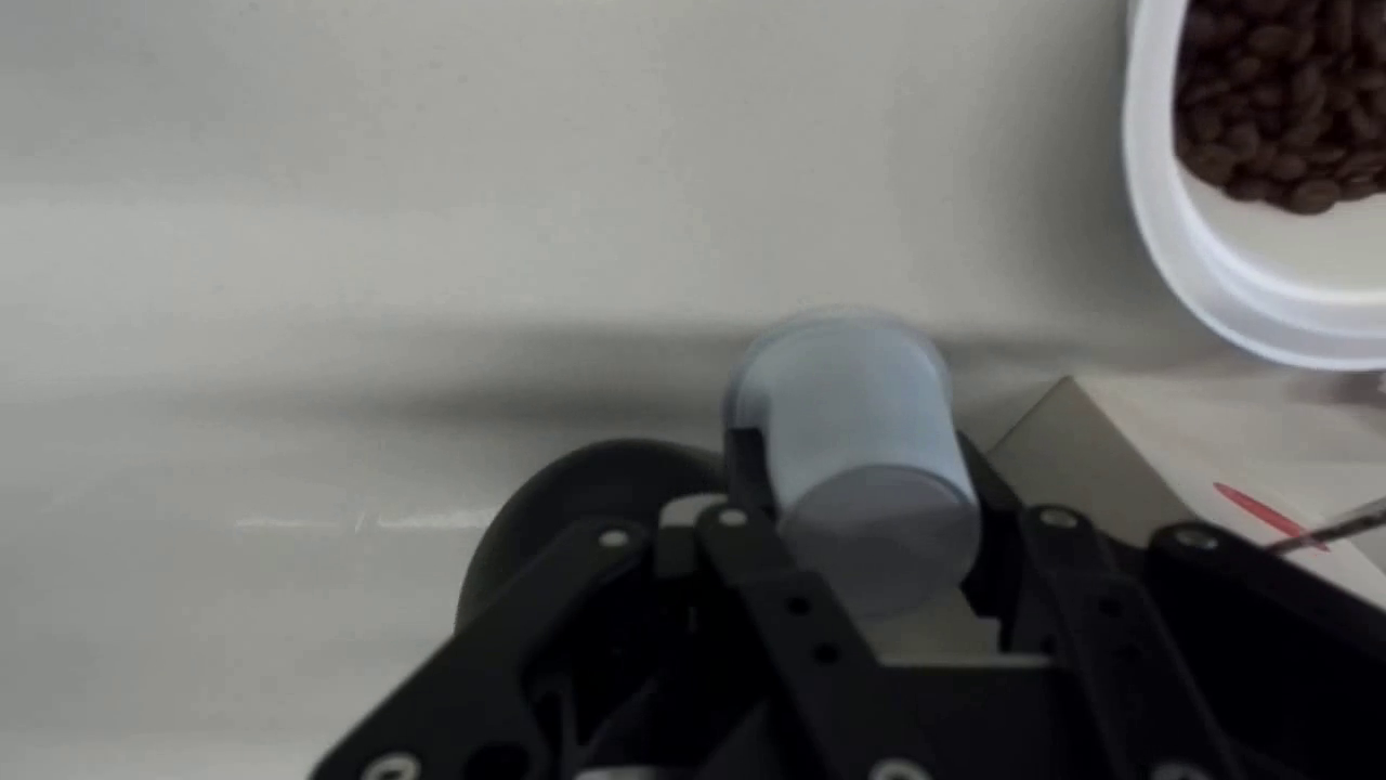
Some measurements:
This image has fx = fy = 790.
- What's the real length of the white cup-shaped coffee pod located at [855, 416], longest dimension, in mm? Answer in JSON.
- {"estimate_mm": 66}
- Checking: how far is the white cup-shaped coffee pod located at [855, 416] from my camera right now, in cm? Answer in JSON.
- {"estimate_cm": 14.8}
